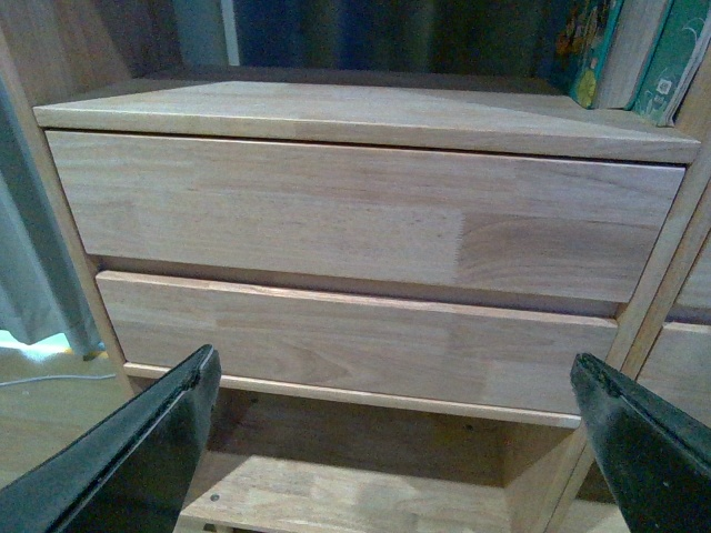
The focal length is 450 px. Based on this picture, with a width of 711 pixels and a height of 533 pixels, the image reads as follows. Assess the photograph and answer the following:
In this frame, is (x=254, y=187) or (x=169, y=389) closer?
(x=169, y=389)

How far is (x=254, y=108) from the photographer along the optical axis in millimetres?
400

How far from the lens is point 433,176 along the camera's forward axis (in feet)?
1.213

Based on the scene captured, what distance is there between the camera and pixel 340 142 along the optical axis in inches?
14.81

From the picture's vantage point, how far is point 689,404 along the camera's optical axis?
46.6 centimetres

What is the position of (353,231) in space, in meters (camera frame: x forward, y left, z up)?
(0.410, 0.001, 0.038)

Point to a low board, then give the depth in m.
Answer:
(332, 501), 0.730 m

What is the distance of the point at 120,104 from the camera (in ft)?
1.346

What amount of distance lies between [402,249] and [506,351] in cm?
15.9

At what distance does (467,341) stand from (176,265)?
1.048 ft

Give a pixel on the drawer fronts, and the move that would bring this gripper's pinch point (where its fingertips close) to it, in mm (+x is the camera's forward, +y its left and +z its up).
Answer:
(357, 211), offset (296, 7, 76)

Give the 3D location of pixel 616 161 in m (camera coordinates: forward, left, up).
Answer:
(0.348, -0.207, 0.088)

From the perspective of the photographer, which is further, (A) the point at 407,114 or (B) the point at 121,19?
(B) the point at 121,19

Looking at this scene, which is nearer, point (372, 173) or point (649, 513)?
point (649, 513)

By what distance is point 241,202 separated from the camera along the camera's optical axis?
0.411m

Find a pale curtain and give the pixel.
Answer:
(39, 278)

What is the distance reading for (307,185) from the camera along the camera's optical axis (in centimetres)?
39.2

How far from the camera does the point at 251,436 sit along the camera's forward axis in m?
0.842

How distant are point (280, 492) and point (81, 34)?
69.7 cm

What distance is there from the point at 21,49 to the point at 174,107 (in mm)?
134
